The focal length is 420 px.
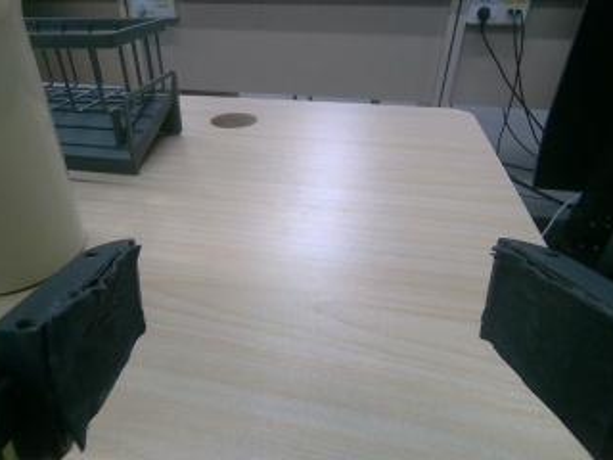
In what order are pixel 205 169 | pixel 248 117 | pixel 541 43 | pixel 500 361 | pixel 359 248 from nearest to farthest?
pixel 500 361 < pixel 359 248 < pixel 205 169 < pixel 248 117 < pixel 541 43

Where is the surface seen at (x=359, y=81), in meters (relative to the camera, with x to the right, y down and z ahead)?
(0.191, -0.548, 1.556)

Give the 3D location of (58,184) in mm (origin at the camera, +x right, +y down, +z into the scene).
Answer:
(-131, -24, 208)

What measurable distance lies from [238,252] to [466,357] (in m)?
0.132

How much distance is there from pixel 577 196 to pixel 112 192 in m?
1.579

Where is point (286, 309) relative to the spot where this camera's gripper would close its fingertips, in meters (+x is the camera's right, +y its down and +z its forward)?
(-0.010, 0.031, 0.094)

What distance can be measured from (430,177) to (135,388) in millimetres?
264

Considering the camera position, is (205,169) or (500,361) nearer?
(500,361)

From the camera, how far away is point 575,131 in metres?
1.269

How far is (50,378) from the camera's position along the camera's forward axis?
5.9cm

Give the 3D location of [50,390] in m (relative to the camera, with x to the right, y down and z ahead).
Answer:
(-0.039, 0.024, 0.059)

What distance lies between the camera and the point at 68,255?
0.222 m

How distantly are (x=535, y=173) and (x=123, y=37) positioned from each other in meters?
1.405

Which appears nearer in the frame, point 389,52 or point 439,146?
point 439,146

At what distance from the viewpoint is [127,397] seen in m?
0.159

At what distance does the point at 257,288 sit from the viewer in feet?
0.719

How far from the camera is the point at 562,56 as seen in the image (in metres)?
1.427

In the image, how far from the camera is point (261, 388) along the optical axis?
168 mm

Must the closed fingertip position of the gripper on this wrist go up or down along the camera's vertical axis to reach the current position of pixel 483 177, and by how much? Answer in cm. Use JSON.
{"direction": "up", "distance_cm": 5.0}

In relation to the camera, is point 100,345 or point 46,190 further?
point 46,190

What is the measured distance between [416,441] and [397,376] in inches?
1.11

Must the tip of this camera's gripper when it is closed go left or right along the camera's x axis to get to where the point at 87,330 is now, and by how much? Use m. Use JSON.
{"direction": "left", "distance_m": 0.037}

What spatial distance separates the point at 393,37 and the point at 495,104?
44.2cm

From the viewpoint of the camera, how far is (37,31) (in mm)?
354

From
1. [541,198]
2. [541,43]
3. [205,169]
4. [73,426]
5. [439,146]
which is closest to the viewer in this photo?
[73,426]

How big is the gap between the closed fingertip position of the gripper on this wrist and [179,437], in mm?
89

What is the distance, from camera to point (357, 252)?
0.825ft
